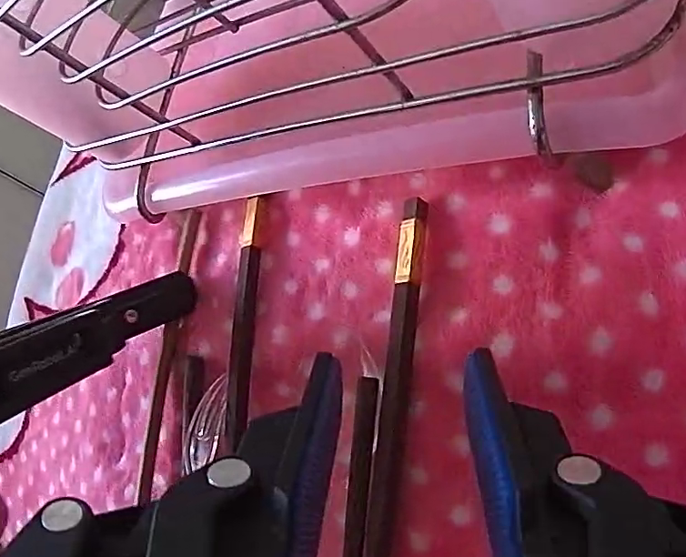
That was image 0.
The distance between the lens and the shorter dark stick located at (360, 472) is 171 mm.
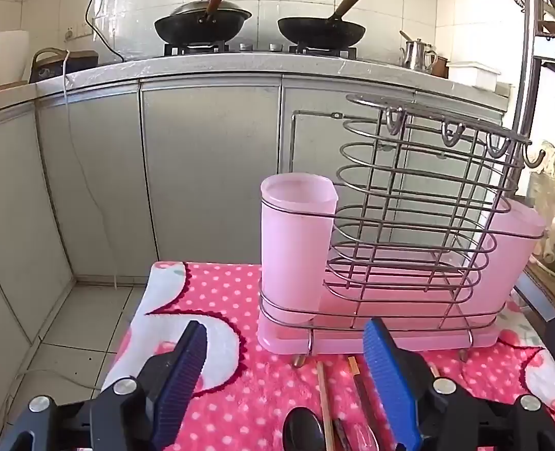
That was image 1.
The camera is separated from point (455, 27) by 1023 mm.
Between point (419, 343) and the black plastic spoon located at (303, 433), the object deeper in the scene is point (419, 343).
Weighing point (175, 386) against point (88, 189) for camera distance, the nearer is point (175, 386).
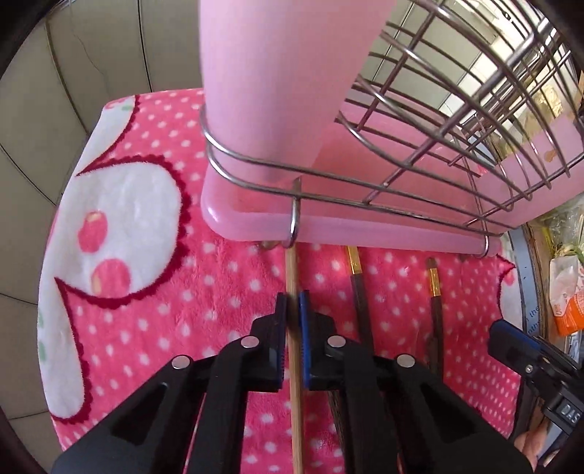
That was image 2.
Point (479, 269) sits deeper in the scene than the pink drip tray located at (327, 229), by 65 mm.
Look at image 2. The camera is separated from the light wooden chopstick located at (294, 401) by 100 mm.
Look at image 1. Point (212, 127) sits 832 mm from the camera.
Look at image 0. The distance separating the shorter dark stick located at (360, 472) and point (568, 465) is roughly 101 mm.
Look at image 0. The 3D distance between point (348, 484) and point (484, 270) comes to 82 mm.
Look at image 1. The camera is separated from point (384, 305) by 314 mm.
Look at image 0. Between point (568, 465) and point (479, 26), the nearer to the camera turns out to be point (568, 465).
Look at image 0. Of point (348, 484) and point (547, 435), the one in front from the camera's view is point (547, 435).
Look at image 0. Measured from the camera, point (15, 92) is 197 mm away.
